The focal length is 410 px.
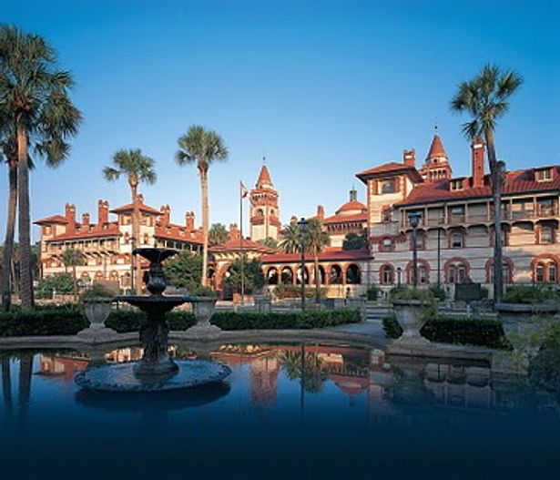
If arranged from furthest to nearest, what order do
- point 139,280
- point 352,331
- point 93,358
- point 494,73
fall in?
point 139,280
point 494,73
point 352,331
point 93,358

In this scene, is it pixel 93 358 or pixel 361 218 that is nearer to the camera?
pixel 93 358

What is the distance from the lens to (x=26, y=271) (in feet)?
61.8

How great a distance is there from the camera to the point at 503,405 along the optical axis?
7488 mm

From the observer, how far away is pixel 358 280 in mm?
54781

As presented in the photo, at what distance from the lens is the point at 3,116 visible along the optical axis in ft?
61.8

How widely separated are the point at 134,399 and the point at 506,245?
41.1 metres

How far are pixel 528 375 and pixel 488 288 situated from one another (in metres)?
37.5

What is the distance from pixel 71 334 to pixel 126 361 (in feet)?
17.1

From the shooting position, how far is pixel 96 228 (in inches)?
2601

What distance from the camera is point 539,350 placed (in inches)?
266

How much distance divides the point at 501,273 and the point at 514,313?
15.0 m

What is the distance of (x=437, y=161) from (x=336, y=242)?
24.8 meters

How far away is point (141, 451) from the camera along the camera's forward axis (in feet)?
17.9

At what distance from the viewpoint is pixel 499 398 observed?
795 cm

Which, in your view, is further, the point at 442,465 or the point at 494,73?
the point at 494,73

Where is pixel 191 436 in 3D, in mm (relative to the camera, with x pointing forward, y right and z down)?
(5984, -1300, 2895)

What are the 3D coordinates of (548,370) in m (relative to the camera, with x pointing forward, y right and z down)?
(6.05, 4.00, 1.94)

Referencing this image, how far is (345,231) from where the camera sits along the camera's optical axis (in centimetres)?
7500

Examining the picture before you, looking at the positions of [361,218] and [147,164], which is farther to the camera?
[361,218]

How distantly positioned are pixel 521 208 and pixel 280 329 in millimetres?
32826

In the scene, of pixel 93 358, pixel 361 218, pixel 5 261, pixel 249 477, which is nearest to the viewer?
pixel 249 477

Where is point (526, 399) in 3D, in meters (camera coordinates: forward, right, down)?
(7.84, 4.76, 3.07)
